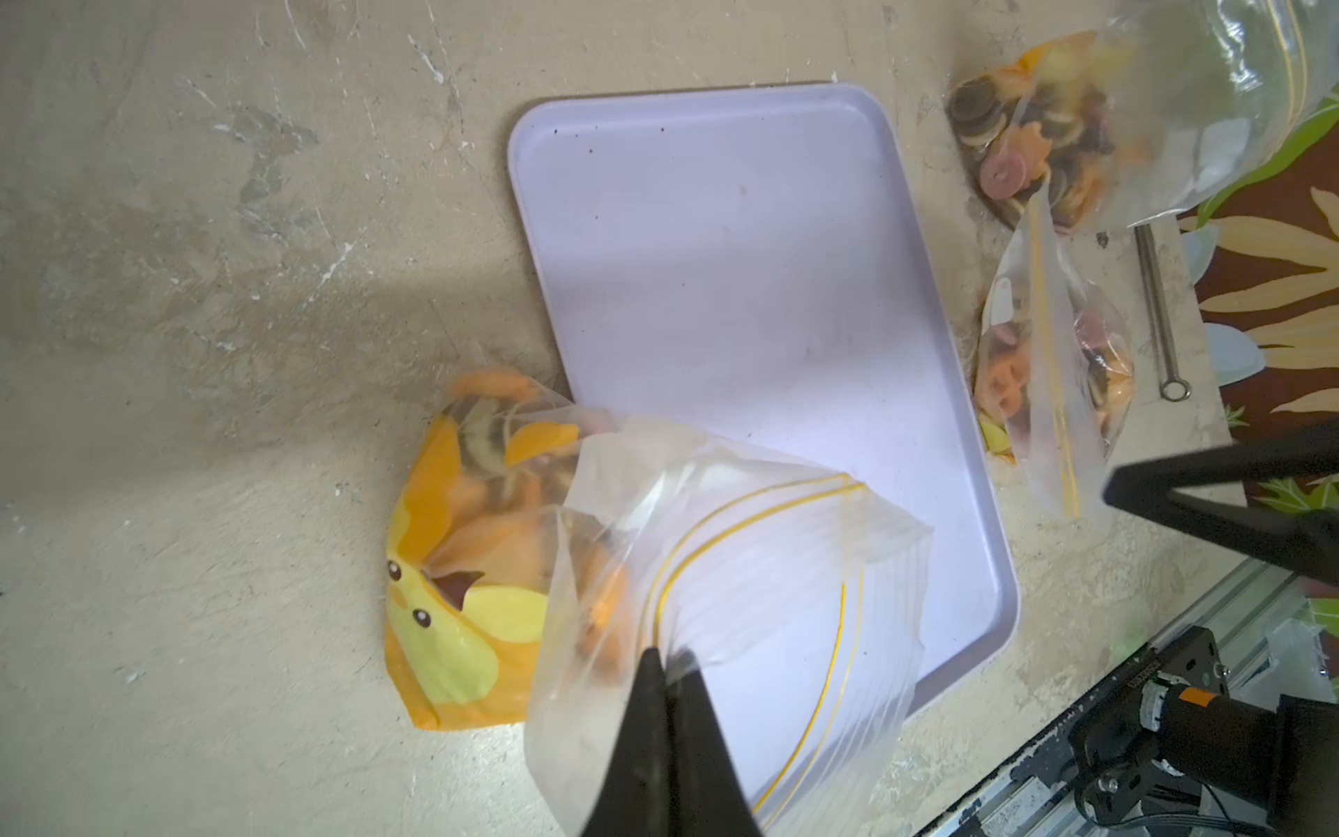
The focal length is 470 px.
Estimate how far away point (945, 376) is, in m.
0.342
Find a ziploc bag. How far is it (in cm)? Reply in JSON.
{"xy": [1053, 356], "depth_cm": 27.9}
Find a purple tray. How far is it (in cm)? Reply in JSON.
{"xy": [718, 213], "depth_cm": 28.8}
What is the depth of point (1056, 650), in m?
0.366
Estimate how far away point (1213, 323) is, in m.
0.521
